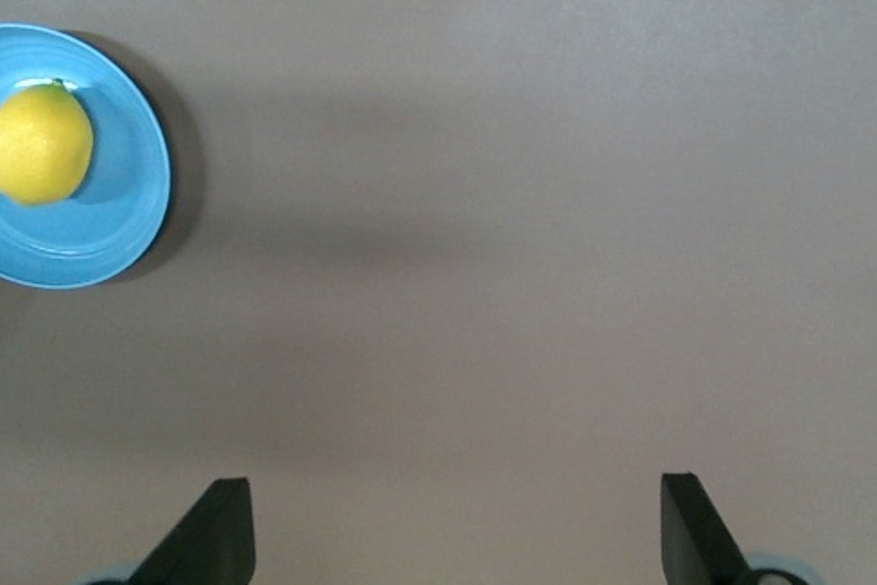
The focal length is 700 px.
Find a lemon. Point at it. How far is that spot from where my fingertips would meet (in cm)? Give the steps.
Where the fingertips would meet: at (459, 485), depth ≈ 16.4 cm
Lemon: at (40, 135), depth ≈ 48.0 cm
Ahead = object depth − fingertip depth = 48.0 − 16.4 = 31.6 cm
Right of the fingertips ≈ -31.4 cm
Down from the fingertips ≈ -12.8 cm
Straight-line distance = √(ahead² + right² + down²) = √(31.6² + (-31.4)² + (-12.8)²) = 46.4 cm
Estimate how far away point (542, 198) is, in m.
0.536
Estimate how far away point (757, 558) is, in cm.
62.2
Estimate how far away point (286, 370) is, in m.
0.581
